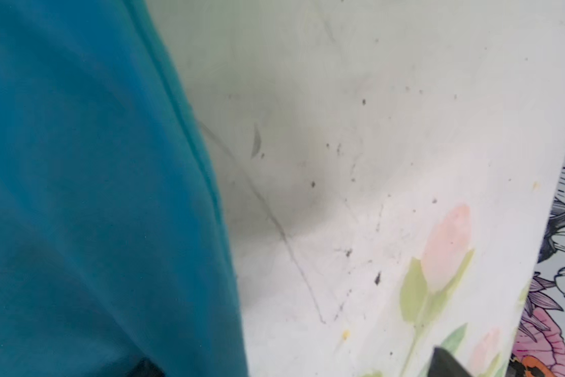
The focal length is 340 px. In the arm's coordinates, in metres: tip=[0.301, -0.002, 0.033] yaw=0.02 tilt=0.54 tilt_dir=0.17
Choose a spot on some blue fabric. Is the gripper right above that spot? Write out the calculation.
Blue fabric: at (25, 255)
Spot straight below the gripper: (256, 308)
Offset right in the image: about -0.052 m
Offset up in the image: about 0.040 m
Image right, in the arm's axes = (cos(yaw), sin(yaw)) = (cos(0.02), sin(0.02)) = (1.000, 0.020)
Image up, in the arm's axes = (-sin(yaw), cos(yaw)) = (-0.020, 1.000)
Move = offset right * image right + offset up * image up = -0.052 * (1.000, 0.020) + 0.040 * (-0.020, 1.000) = (-0.053, 0.039) m
Target = tip + move = (0.301, -0.002) + (-0.053, 0.039) = (0.248, 0.037) m
Distance to move = sqrt((-0.053)^2 + 0.039^2) = 0.066 m
Lined up (within 0.02 m)? 0.066 >= 0.02, so no
